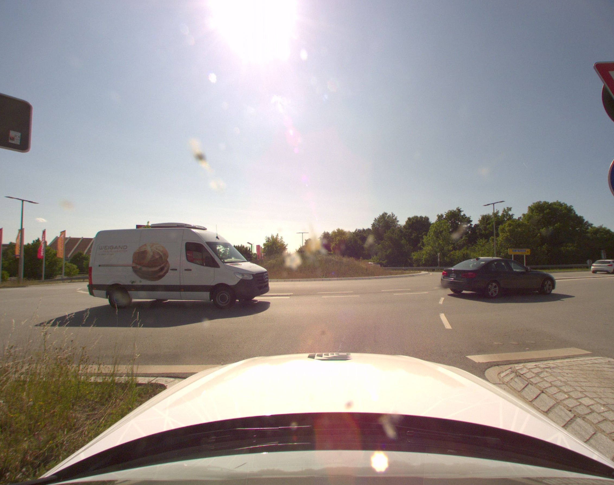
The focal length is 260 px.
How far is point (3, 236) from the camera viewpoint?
1523 inches

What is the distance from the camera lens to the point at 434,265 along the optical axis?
44.7 m

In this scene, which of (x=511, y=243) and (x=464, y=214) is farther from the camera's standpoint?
(x=464, y=214)

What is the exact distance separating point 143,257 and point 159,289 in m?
1.20

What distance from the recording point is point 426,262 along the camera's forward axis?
4453cm

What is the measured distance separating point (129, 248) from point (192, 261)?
7.61 feet

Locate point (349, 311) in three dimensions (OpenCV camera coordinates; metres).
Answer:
(1.18, 1.89, 7.14)

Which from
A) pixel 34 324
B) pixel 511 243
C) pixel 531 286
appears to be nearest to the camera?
pixel 34 324

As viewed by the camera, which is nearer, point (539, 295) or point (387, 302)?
point (387, 302)

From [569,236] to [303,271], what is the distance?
181 ft

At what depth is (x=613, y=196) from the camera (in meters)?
2.24

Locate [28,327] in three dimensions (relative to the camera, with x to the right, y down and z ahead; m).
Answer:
(-6.55, 2.00, 6.62)

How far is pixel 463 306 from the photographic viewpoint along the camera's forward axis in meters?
7.34

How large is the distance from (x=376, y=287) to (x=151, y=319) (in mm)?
9346

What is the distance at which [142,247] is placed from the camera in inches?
351

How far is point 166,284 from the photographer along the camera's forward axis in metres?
8.56

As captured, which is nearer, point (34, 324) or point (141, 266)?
point (34, 324)

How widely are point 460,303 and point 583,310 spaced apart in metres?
2.89

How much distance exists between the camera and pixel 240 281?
8269 mm

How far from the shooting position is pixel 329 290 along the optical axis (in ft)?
39.2

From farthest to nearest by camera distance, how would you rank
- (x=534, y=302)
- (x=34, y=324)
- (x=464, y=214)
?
(x=464, y=214), (x=534, y=302), (x=34, y=324)

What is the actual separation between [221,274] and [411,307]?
5779mm

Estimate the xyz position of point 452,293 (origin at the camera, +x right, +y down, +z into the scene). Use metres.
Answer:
(5.93, 2.02, 10.17)
